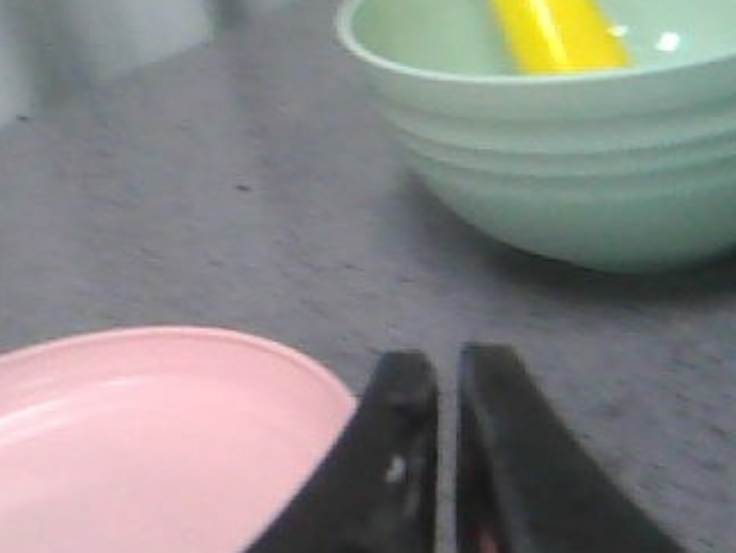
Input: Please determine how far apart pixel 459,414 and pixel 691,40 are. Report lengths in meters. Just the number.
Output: 0.40
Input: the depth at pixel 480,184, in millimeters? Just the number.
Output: 350
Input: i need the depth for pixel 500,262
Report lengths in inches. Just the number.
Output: 17
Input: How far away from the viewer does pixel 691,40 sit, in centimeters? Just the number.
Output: 46
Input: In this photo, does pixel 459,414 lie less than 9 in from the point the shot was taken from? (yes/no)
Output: yes
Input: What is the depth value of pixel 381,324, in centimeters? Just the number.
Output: 40
